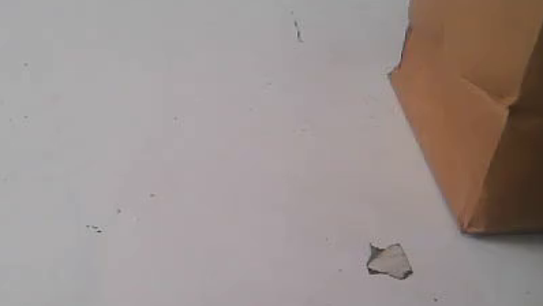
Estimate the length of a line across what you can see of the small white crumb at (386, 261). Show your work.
Physical size ≈ 2.0 cm
Endpoints: (366, 261), (409, 261)
Apparent size = 409 - 366 = 43 px
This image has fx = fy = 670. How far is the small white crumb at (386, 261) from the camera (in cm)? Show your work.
Distance = focal length · physical size / apparent size = 670 · 2.0 / 43 = 31.2 cm
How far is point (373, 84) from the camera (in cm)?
42.3
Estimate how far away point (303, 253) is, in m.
0.32
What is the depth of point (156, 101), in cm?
40.5
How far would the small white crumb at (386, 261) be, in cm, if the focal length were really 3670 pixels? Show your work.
Distance = focal length · physical size / apparent size = 3670 · 2.0 / 43 = 170.7 cm
